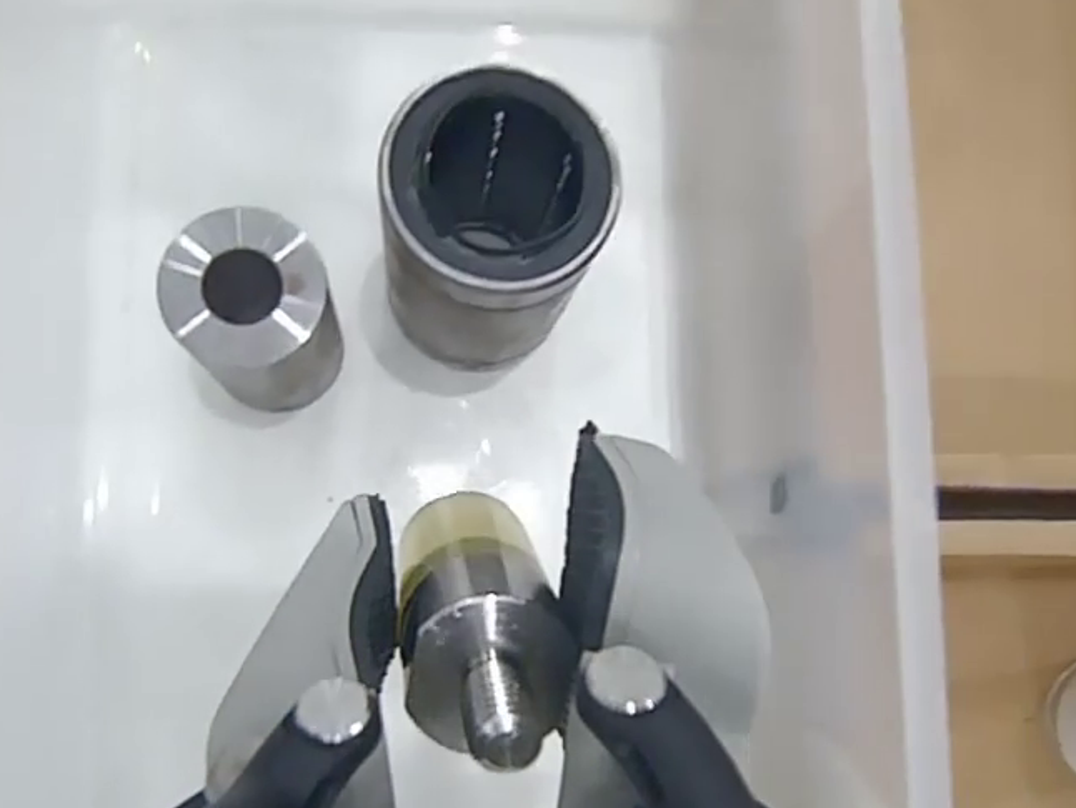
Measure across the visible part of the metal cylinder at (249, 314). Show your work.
True span ≈ 3.7 cm
Endpoints: (202, 364), (314, 248)
Apparent span = √((314 - 202)² + (364 - 248)²) = 161 px
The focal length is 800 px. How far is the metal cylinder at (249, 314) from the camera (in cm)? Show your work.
Distance from the camera = focal length · true span / apparent span = 800 · 3.7 / 161 = 18.4 cm
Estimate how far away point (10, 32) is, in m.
0.204
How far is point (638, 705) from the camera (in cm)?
8.8
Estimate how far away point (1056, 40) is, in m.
0.265
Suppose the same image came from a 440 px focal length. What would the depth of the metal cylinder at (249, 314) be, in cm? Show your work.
Distance from the camera = focal length · true span / apparent span = 440 · 3.7 / 161 = 10.1 cm
